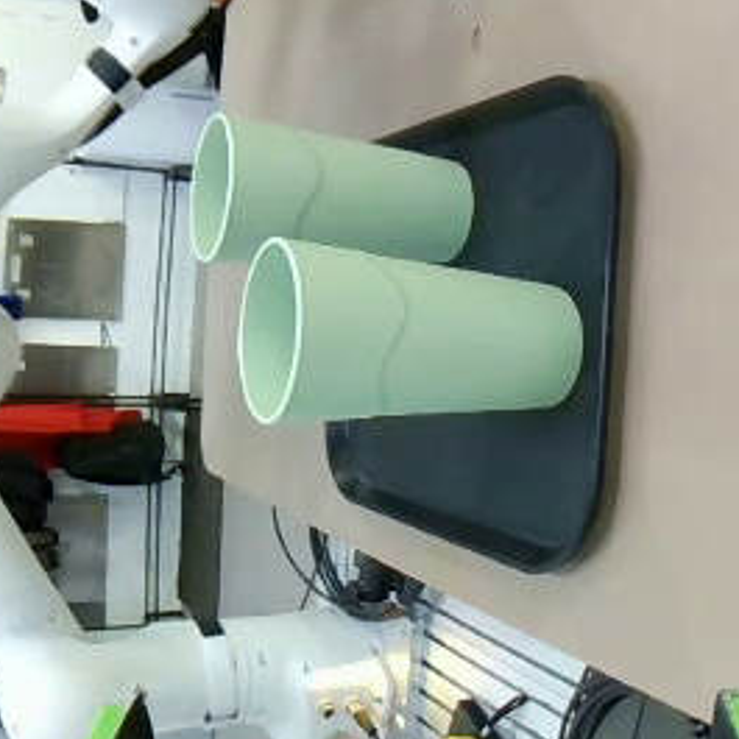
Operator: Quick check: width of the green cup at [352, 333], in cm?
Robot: About 7.0 cm
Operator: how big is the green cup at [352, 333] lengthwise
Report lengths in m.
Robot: About 0.172 m
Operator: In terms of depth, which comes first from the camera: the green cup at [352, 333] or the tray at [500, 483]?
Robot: The green cup
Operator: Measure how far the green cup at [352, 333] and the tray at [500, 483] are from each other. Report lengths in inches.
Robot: About 6.9 in
